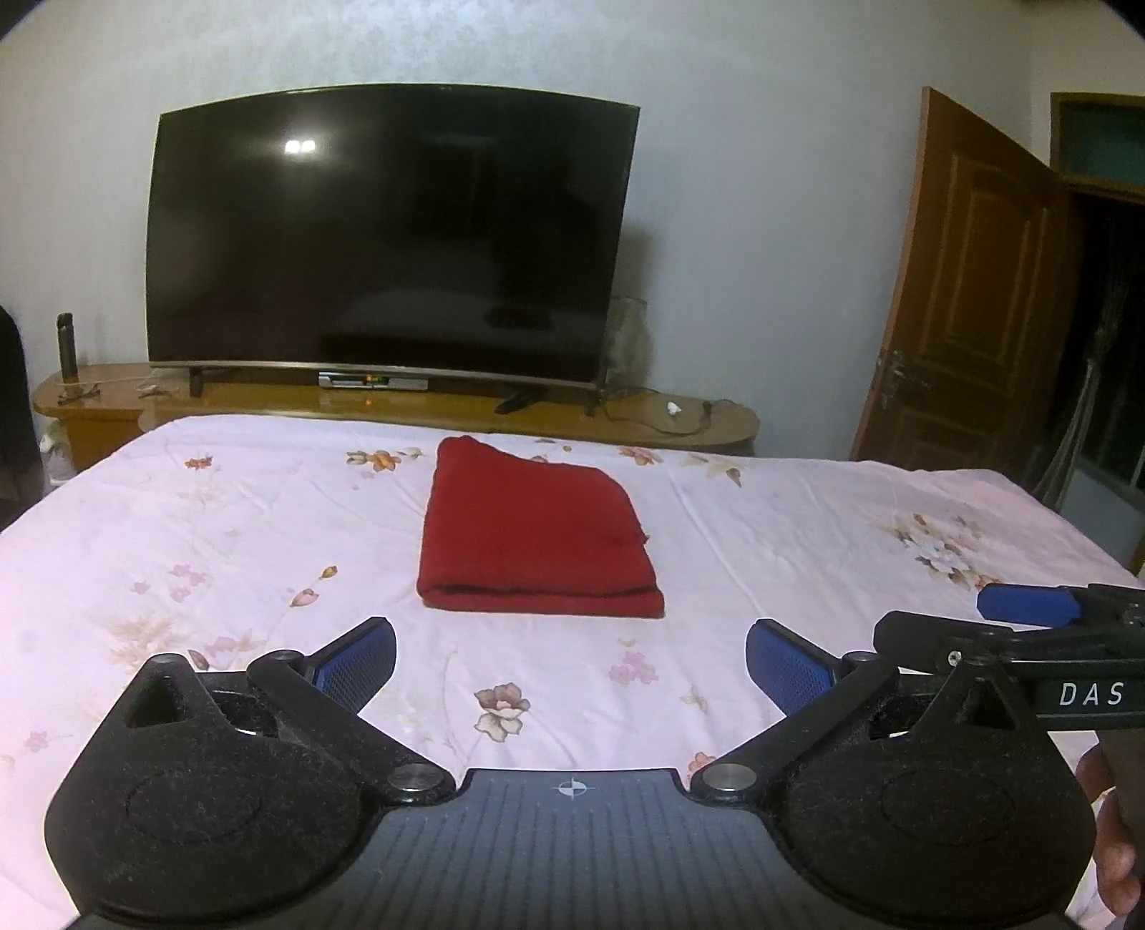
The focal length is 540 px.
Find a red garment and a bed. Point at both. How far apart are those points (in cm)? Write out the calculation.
Red garment: pixel (534, 533), depth ≈ 50.4 cm
Bed: pixel (215, 515), depth ≈ 47.1 cm
Offset in the image plane ≈ 33.6 cm
Depth offset = 50.4 - 47.1 = 3.3 cm
Distance = √(offset in the image plane² + depth offset²) = √(33.6² + 3.3²) = 33.8 cm
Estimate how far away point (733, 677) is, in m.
0.40
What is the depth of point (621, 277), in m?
1.39
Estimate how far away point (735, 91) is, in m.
1.16
